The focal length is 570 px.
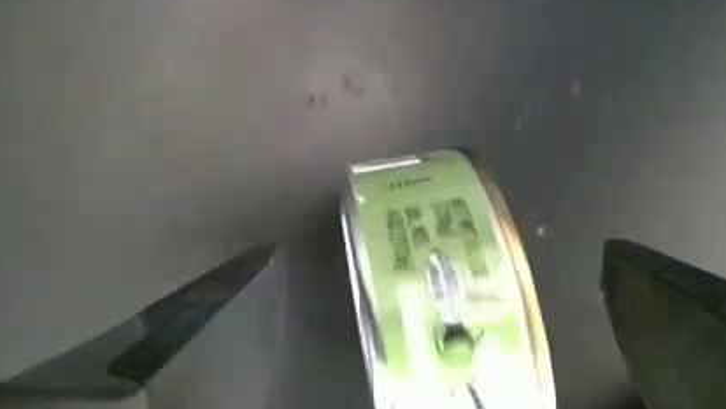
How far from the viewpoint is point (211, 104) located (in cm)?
18.7

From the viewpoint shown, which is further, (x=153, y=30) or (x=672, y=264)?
(x=153, y=30)

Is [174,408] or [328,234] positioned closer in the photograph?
[174,408]

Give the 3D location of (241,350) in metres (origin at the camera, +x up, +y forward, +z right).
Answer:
(-0.021, 0.086, -0.017)

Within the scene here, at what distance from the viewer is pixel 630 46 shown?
0.201 meters

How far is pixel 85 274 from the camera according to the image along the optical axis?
0.606ft

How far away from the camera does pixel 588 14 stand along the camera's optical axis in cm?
19.9

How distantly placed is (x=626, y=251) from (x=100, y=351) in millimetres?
82

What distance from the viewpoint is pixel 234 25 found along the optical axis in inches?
7.35

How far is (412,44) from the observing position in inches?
7.60

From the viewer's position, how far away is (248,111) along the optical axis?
188 mm

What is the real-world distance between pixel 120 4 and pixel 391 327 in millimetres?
144

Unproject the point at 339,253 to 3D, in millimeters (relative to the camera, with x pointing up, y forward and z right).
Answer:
(-16, 192, -7)

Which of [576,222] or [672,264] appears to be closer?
[672,264]

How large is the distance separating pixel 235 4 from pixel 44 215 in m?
0.089

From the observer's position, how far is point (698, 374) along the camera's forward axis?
77 mm

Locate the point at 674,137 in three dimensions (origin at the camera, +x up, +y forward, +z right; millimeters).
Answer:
(25, 204, 116)

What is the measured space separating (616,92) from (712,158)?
4.6 centimetres

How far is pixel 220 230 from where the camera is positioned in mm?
188

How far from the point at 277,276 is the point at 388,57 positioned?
112 millimetres

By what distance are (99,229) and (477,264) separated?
13.0cm

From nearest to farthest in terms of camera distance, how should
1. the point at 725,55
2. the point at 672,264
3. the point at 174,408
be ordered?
1. the point at 174,408
2. the point at 672,264
3. the point at 725,55

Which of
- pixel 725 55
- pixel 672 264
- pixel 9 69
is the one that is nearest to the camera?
pixel 672 264
